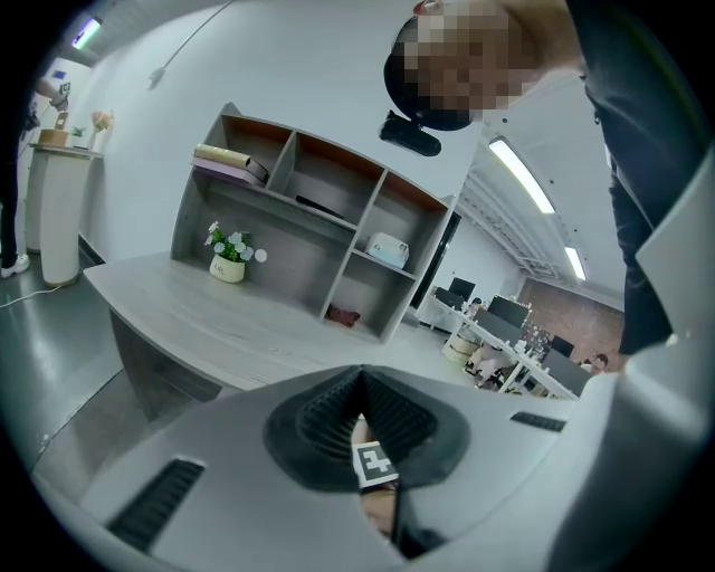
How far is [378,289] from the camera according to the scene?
25.82 inches

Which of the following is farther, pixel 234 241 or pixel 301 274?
pixel 301 274

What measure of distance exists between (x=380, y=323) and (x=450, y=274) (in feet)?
11.524

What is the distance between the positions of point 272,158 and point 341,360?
0.691m

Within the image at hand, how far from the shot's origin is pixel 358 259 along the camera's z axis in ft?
2.016

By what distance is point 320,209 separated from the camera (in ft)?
1.460

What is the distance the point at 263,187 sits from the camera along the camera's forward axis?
472 millimetres

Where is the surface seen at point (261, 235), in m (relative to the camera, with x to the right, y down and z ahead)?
(-0.345, -0.182, 0.546)

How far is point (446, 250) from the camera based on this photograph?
3384 millimetres

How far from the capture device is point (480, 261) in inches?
137.89

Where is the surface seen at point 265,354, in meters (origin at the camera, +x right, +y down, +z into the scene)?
(-0.191, 0.144, 0.309)

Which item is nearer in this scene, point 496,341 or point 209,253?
point 209,253

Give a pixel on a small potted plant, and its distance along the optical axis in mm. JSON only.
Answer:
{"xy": [229, 258], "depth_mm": 473}

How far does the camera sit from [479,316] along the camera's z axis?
2.130 metres

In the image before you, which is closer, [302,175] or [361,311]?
[302,175]

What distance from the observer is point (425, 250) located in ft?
1.817

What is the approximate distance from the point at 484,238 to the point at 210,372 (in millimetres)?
4714

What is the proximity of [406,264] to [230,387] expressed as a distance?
2.026ft
